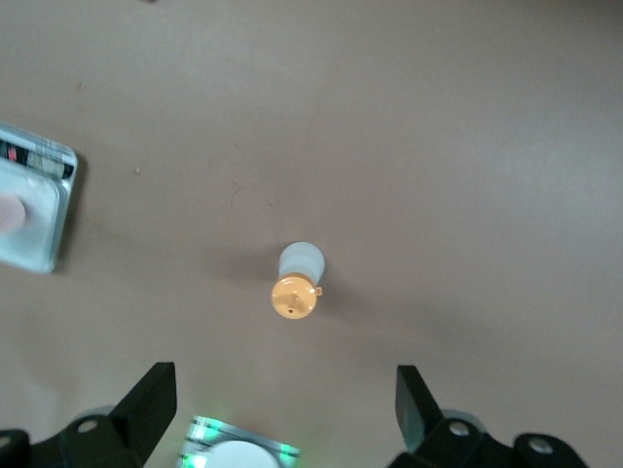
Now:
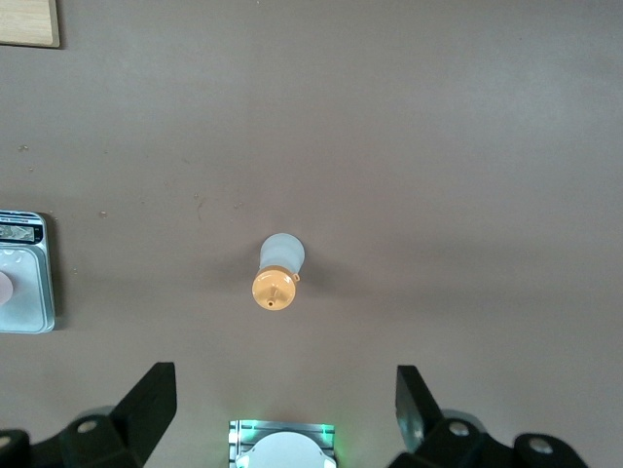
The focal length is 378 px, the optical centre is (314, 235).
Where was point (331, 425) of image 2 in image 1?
[297, 449]
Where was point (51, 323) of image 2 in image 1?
[50, 265]
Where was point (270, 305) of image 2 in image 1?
[289, 312]
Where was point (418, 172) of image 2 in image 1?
[458, 222]
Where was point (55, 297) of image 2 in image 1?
[62, 241]
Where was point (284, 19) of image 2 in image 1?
[375, 39]
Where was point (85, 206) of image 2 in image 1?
[122, 159]
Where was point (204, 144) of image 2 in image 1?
[260, 134]
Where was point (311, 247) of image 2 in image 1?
[332, 264]
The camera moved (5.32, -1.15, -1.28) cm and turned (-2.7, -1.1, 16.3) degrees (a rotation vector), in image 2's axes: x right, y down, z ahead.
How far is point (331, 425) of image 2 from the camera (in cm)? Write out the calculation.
Match in image 1: (297, 449)
Lens distortion: small
Corrected for the turn = (297, 449) rotated by (2.7, 1.1, -16.3) degrees = (361, 422)
Disparity in x = 361 − 331 = 30 px
Pixels from centre = 361 − 314 = 47 px
Depth = (focal length × move right − pixels from centre × move ahead) / disparity = (378 × 5.32 − 47 × (-1.28)) / 30 = (2010.96 − (-60.16)) / 30 = 2071.12 / 30 = 69.0 cm
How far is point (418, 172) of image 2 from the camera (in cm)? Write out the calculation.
Match in image 1: (458, 222)
Lens distortion: small
Corrected for the turn = (458, 222) rotated by (2.7, 1.1, -16.3) degrees = (455, 163)
Disparity in x = 455 − 418 = 37 px
Pixels from centre = 455 − 314 = 141 px
Depth = (focal length × move right − pixels from centre × move ahead) / disparity = (378 × 5.32 − 141 × (-1.28)) / 37 = (2010.96 − (-180.48)) / 37 = 2191.44 / 37 = 59.2 cm
